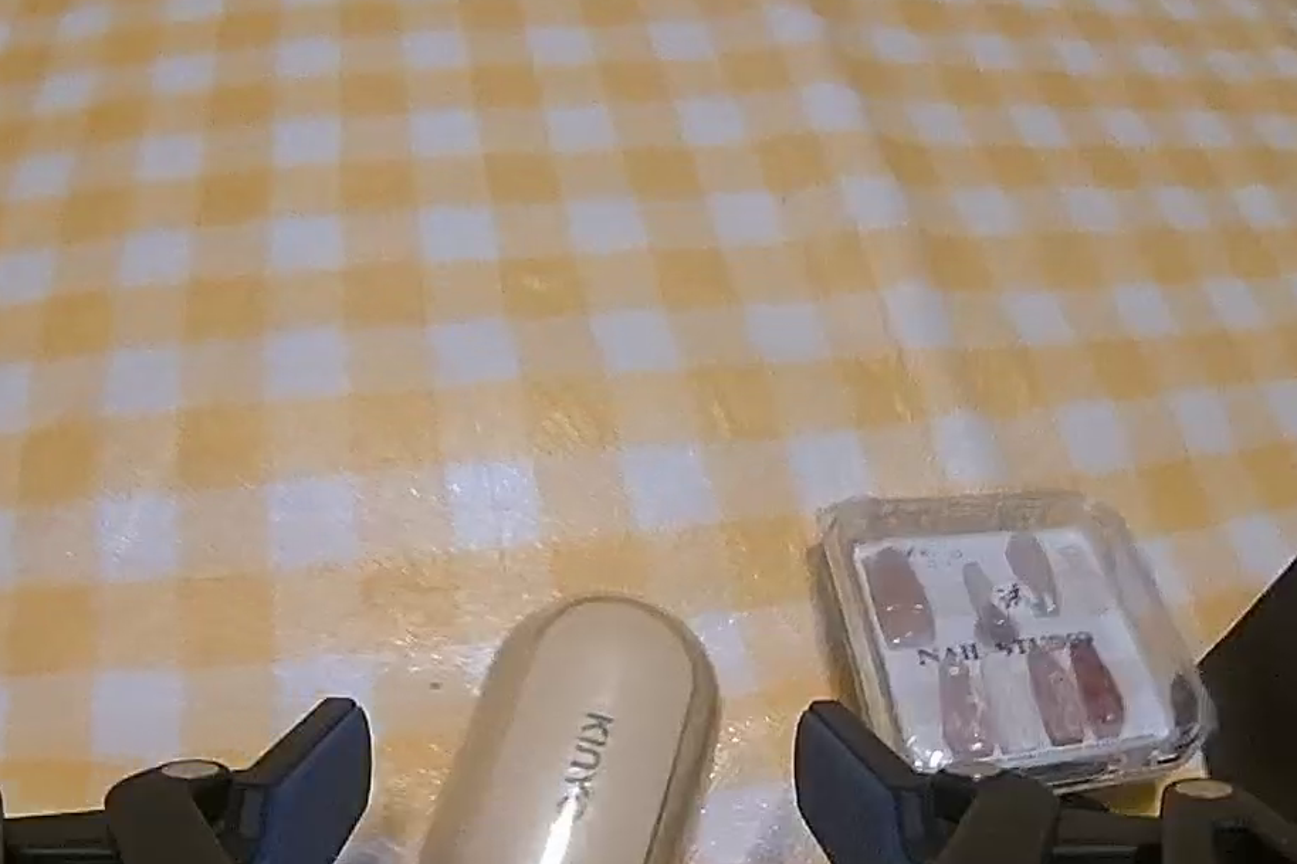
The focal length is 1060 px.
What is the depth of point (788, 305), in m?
0.26
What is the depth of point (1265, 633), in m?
0.19
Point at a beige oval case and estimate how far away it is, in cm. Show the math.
Position in the image: (572, 793)
Opposite edges: (450, 767), (690, 834)
Apparent size = √((690 − 450)² + (834 − 767)²) = 249 px
True size ≈ 4.1 cm
Depth = focal length × true size / apparent size = 1060 × 4.1 / 249 = 17.5 cm
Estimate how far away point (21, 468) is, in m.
0.22
